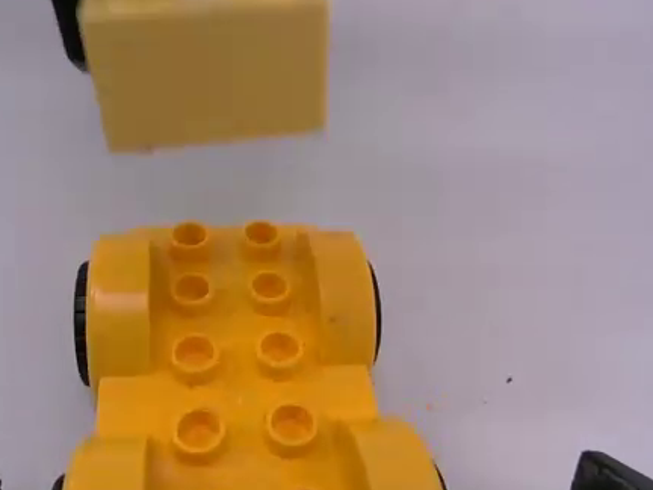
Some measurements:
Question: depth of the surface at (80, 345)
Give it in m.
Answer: Roughly 0.113 meters.

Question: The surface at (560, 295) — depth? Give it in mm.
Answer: Roughly 169 millimeters.

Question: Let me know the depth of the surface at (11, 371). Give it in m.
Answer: Its depth is about 0.125 meters.

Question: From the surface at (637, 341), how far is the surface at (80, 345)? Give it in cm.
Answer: Estimated: 13.9 centimeters.

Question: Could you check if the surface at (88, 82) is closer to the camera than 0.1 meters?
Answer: No

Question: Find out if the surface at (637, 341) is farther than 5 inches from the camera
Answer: Yes

